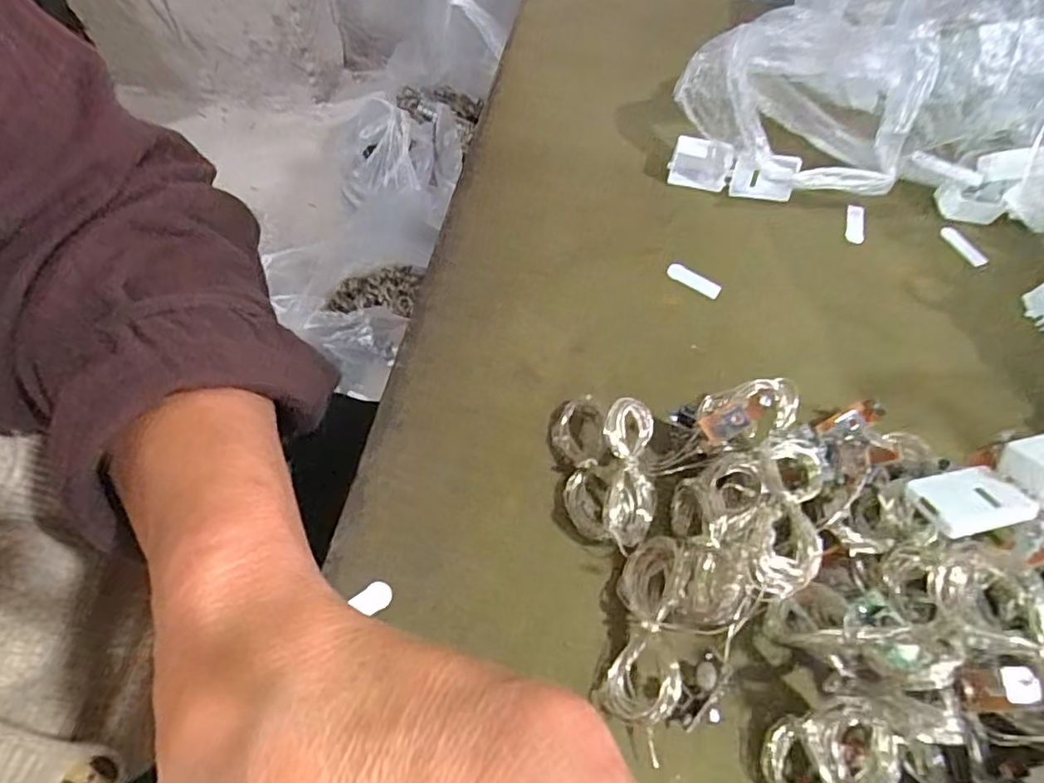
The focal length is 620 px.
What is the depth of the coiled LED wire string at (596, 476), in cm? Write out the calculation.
Endpoints: (619, 398), (625, 556)
Physical span ≈ 5.1 cm
Span in the image = sqrt((625 - 619)^2 + (556 - 398)^2) = 158 px
Distance from the camera = focal length * physical span / span in the image = 620 * 5.1 / 158 = 20.0 cm
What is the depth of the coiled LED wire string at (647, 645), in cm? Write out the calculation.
Endpoints: (666, 537), (654, 767)
Physical span ≈ 6.6 cm
Span in the image = sqrt((666 - 654)^2 + (767 - 537)^2) = 230 px
Distance from the camera = focal length * physical span / span in the image = 620 * 6.6 / 230 = 17.8 cm
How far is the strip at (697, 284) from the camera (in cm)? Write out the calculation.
Endpoints: (667, 267), (719, 294)
Physical span ≈ 2.4 cm
Span in the image = sqrt((719 - 667)^2 + (294 - 267)^2) = 59 px
Distance from the camera = focal length * physical span / span in the image = 620 * 2.4 / 59 = 25.2 cm
